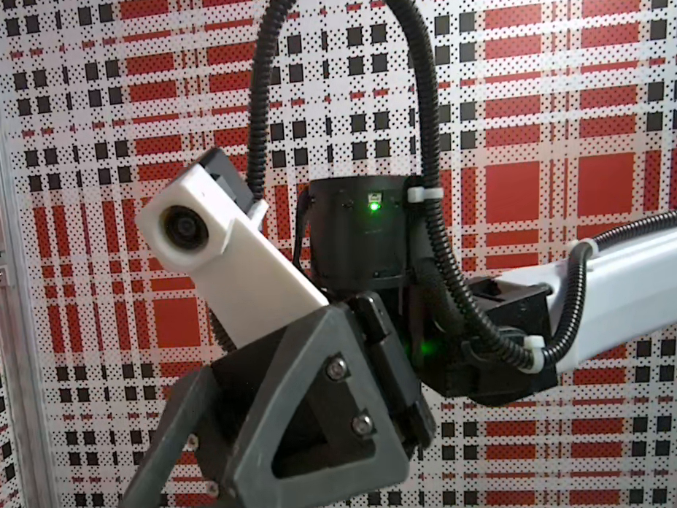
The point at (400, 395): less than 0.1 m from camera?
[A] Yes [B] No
[B] No
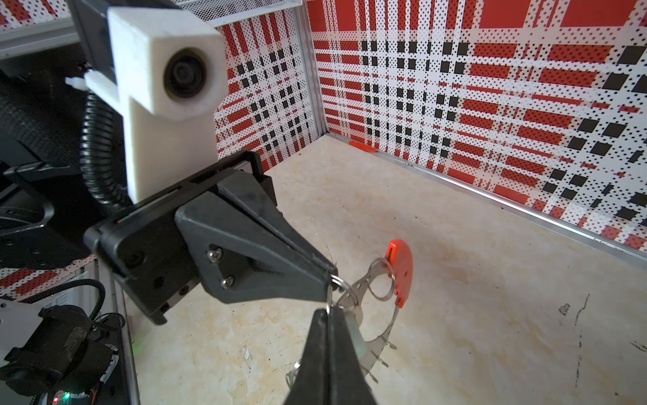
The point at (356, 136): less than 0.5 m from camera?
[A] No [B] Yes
[A] No
